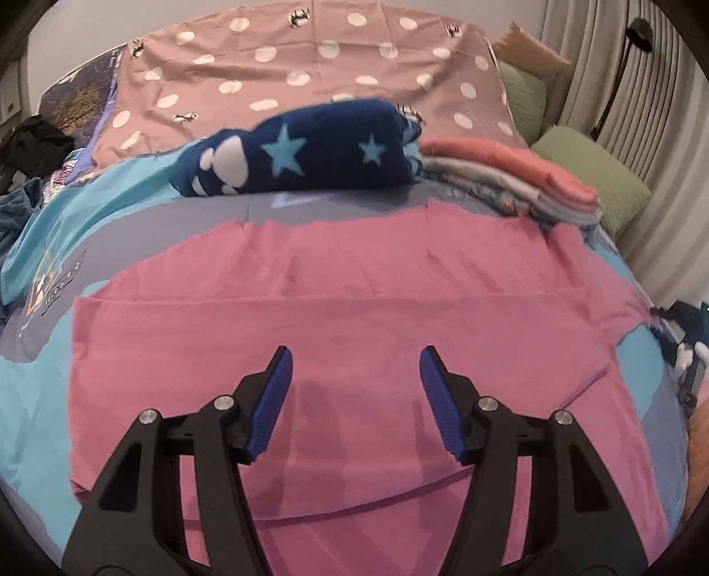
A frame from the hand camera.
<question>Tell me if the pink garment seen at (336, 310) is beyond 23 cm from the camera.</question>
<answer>no</answer>
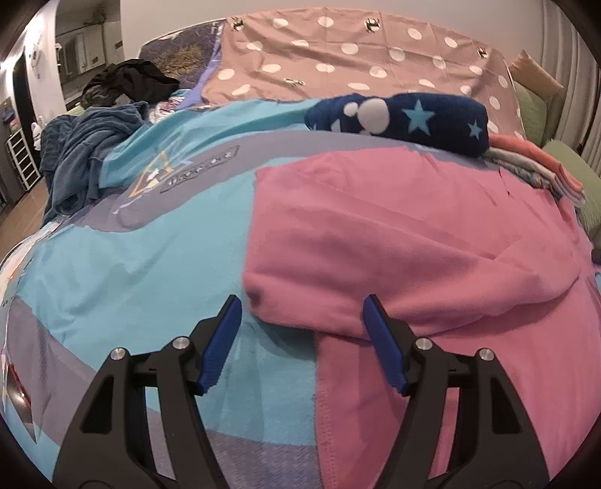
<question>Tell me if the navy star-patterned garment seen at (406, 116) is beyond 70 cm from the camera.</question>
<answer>no</answer>
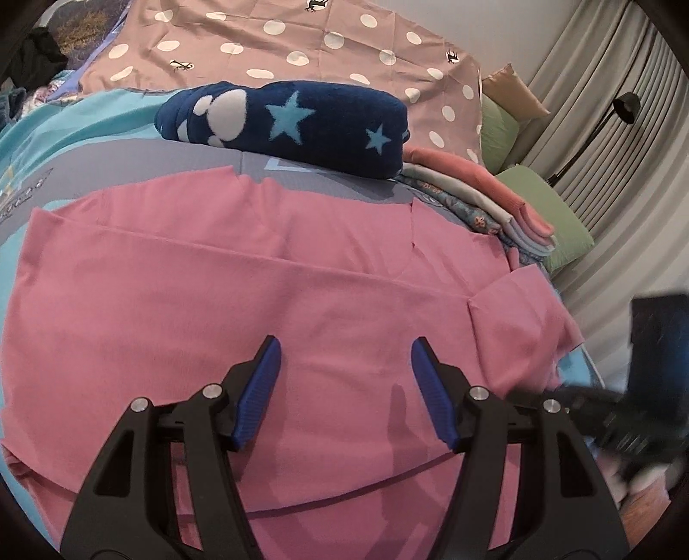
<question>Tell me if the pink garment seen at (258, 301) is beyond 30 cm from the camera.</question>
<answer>no</answer>
